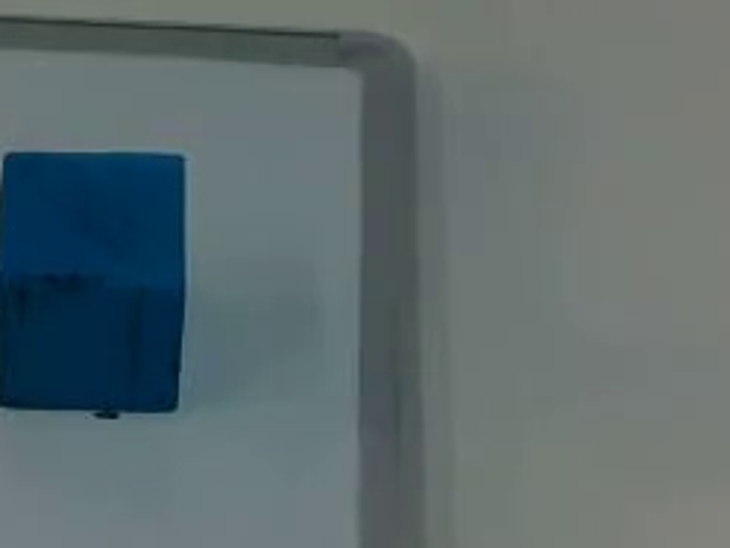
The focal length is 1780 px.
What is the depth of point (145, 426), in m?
0.480
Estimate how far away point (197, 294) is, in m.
0.512
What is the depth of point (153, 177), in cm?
47.0
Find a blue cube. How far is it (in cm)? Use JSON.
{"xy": [92, 276], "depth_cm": 44.6}
